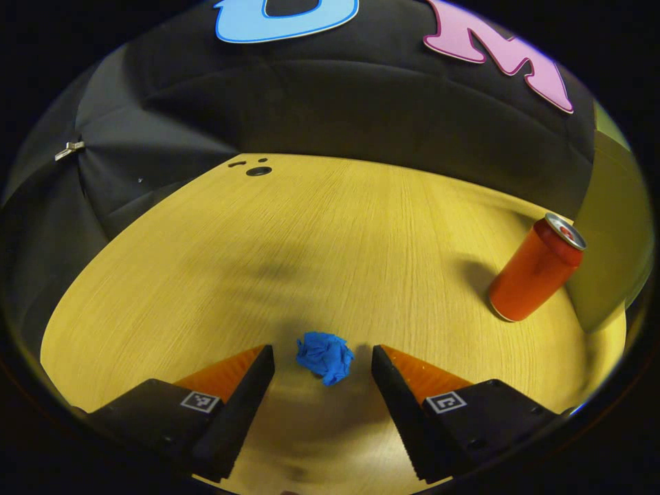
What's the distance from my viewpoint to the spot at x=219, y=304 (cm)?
Maybe 17.2 cm.

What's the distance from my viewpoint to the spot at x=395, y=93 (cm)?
Maybe 29.9 cm.

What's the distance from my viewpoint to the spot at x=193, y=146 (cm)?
Maybe 44.5 cm.

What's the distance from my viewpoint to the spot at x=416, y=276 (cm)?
Maybe 21.0 cm.

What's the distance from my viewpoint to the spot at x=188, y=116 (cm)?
Maybe 37.1 cm.

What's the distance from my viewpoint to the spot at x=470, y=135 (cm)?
Maybe 32.1 cm.

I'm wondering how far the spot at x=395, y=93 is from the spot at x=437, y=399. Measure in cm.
It comes to 46.4 cm.

